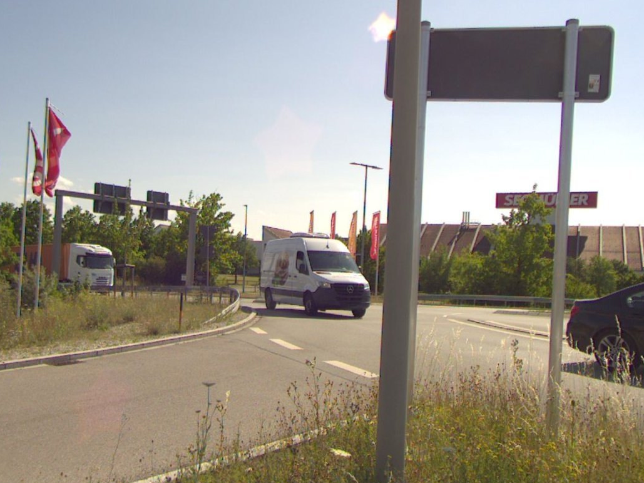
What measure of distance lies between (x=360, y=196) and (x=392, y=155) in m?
35.0

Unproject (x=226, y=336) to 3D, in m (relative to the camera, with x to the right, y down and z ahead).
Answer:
(-1.89, 1.79, 11.89)

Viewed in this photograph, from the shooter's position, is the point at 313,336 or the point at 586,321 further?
the point at 313,336

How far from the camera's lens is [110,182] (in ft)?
142

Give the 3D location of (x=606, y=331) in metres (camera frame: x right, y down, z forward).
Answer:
(4.26, 1.32, 10.18)

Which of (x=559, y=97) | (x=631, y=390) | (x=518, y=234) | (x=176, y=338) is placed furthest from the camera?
(x=518, y=234)

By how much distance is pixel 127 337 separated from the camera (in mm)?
10618

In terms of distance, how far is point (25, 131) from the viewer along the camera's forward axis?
23.6 meters

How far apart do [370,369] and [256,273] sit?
16.1 metres

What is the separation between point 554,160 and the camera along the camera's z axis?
4510 millimetres

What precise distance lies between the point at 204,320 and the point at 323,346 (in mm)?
4310

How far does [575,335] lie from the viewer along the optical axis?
10652 millimetres

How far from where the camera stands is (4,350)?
888 centimetres

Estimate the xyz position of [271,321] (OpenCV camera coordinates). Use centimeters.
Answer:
(-130, 194, 1547)

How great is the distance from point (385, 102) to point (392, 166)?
0.35 metres

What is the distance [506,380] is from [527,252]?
161 feet

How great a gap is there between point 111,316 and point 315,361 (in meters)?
8.67

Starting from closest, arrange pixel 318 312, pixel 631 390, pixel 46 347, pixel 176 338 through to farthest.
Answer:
1. pixel 631 390
2. pixel 46 347
3. pixel 176 338
4. pixel 318 312

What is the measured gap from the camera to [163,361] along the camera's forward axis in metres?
8.62

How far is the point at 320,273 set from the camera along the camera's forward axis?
2026 centimetres

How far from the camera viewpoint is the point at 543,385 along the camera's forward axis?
26.4 ft

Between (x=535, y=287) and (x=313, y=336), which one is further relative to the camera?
(x=535, y=287)

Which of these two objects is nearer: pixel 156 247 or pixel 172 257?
pixel 172 257
